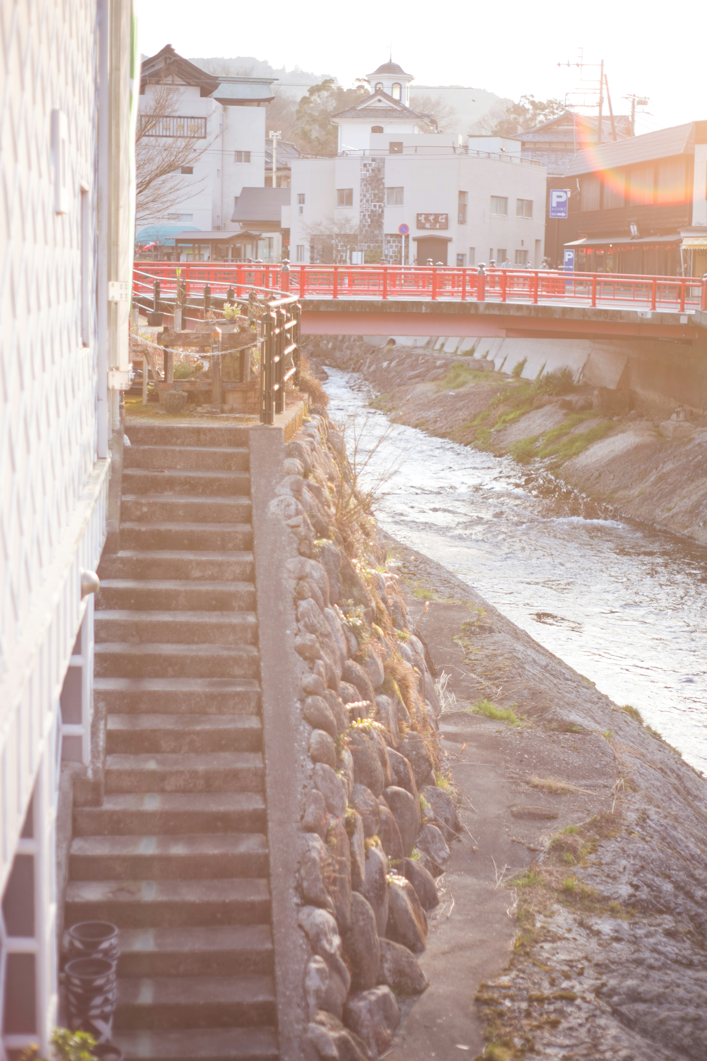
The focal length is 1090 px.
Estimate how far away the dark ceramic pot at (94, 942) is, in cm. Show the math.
Edges: (68, 942), (118, 942)
Actual size ≈ 30.0 cm
Apparent size = 118 - 68 = 50 px
Depth = focal length × actual size / apparent size = 1090 × 30.0 / 50 = 654.0 cm
